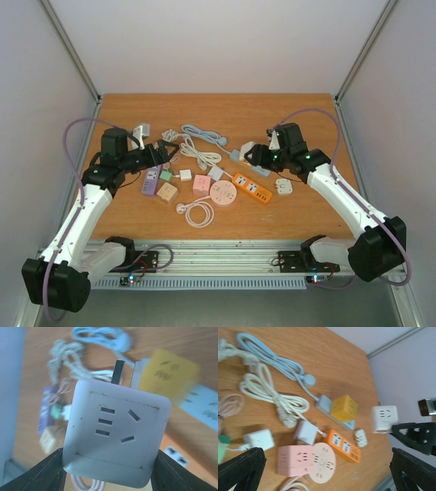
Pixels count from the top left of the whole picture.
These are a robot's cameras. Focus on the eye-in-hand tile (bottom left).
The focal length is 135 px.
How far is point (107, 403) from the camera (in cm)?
7.2
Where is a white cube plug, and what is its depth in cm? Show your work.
Location: (115, 433)
Edges: (105, 481), (125, 387)
Span in the image = √((125 − 105)² + (481 − 387)²) = 96 px
True span ≈ 5.5 cm
Distance = focal length × true span / span in the image = 135 × 5.5 / 96 = 7.7 cm
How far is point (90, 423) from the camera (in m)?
0.073
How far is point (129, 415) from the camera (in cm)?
7.2
